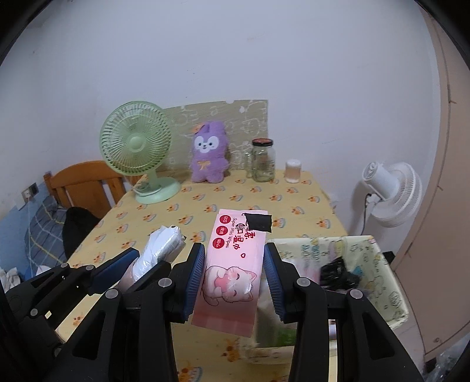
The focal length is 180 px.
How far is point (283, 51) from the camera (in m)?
0.47
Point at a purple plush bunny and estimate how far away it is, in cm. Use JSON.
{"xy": [209, 163], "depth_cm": 60.6}
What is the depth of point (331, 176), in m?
0.71
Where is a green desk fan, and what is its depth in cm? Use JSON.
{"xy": [136, 134], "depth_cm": 40.1}
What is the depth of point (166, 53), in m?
0.48
